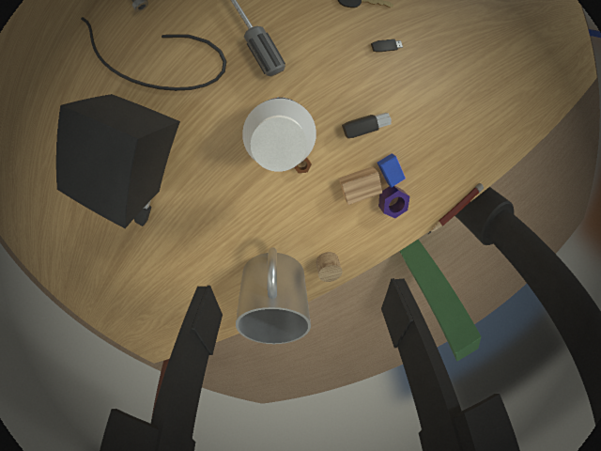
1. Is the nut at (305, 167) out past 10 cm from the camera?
yes
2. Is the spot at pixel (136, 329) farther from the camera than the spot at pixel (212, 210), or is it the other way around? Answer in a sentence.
Ranking the spot at pixel (136, 329) and the spot at pixel (212, 210) by depth, the farther comes out as the spot at pixel (136, 329).
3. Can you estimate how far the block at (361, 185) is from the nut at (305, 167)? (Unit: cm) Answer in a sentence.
The block at (361, 185) lies at a distance from the nut at (305, 167) of about 5.9 cm.
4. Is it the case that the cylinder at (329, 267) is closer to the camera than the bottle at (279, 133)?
no
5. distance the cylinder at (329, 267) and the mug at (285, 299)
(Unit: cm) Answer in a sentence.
distance from the cylinder at (329, 267) to the mug at (285, 299) is roughly 7.3 cm
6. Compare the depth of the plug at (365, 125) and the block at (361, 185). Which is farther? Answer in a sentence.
Given the plug at (365, 125) and the block at (361, 185), the farther one from the lens is the block.
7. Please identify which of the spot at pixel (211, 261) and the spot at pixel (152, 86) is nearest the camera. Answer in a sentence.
The nearer to the camera, of the spot at pixel (211, 261) and the spot at pixel (152, 86), is the spot at pixel (152, 86).
